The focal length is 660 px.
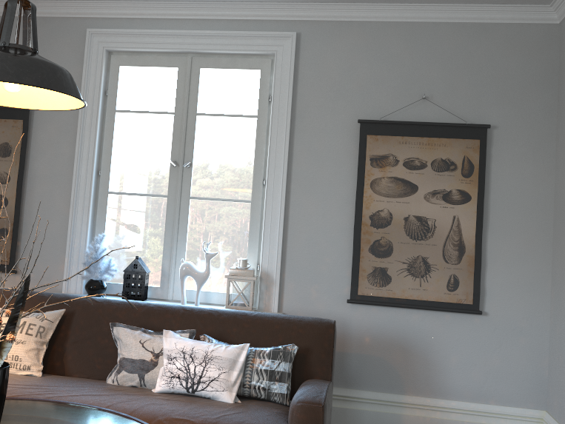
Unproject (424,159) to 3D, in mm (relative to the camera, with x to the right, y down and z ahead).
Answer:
(864, -322, 4025)

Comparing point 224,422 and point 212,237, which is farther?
point 212,237

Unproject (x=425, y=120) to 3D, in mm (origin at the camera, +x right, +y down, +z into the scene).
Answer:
(883, -565, 4078)

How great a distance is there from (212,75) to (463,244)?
6.32ft

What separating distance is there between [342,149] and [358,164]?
0.15m

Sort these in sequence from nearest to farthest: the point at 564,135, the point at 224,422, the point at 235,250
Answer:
the point at 224,422, the point at 564,135, the point at 235,250

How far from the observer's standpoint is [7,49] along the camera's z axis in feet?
6.79

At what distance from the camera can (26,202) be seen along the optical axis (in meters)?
4.40

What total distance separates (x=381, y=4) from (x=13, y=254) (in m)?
2.91

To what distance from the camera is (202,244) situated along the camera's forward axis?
4.02 m

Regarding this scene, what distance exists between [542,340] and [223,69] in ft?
8.46

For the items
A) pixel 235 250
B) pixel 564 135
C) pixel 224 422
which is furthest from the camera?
pixel 235 250

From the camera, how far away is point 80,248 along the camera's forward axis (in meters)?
4.32

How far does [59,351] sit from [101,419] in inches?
46.1

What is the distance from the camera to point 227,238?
4.25 m

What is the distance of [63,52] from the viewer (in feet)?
14.5

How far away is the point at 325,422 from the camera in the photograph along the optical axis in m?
2.98

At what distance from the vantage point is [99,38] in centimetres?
436

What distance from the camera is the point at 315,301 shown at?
4118mm

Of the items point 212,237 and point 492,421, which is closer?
point 492,421

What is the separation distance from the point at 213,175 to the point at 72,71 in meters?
1.23

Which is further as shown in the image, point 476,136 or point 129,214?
point 129,214

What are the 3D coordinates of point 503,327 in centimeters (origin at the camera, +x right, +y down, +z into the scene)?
(130, 68, 397)
